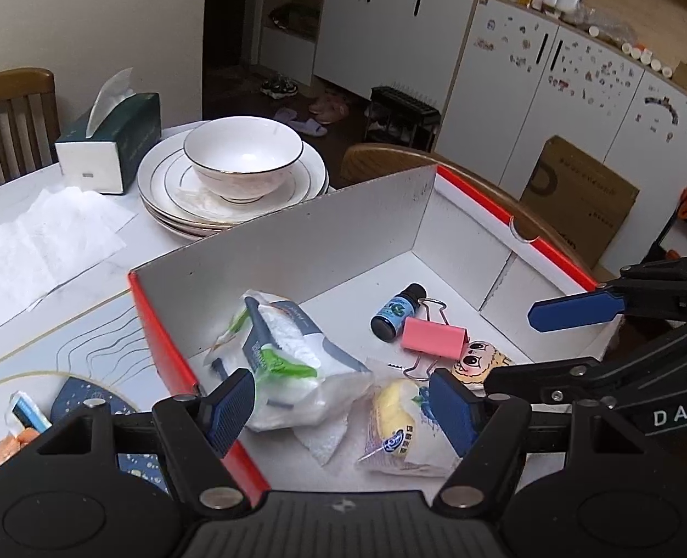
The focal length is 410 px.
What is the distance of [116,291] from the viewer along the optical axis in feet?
1.098

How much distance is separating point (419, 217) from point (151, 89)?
1.083m

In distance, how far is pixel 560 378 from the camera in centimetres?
15.0

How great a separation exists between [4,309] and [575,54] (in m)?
1.898

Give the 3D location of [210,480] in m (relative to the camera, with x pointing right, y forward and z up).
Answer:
(-0.024, 0.064, -0.036)

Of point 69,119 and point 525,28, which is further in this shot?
point 525,28

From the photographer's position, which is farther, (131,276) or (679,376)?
(131,276)

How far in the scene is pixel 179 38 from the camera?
1022 millimetres

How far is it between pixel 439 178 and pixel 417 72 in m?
1.851

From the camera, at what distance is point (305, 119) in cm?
227.8

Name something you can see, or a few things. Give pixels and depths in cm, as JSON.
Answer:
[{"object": "white cardboard box", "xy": [172, 352], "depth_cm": 18.6}, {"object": "tissue pack", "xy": [287, 352], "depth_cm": 23.0}, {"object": "spread paper tissue", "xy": [45, 248], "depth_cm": 34.6}, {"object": "bowl", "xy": [243, 160], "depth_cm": 40.6}, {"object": "pink binder clip", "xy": [432, 338], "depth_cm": 31.6}, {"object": "tissue box", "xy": [111, 144], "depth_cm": 37.7}]

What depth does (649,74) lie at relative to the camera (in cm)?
112.3

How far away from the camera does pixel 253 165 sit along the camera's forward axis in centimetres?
40.9

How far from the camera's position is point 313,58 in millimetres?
2404

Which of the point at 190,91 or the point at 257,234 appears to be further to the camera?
the point at 190,91

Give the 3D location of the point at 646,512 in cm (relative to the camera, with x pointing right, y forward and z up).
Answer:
(4.9, 4.5, -3.8)

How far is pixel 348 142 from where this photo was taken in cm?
218.9

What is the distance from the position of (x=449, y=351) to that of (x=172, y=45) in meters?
1.204
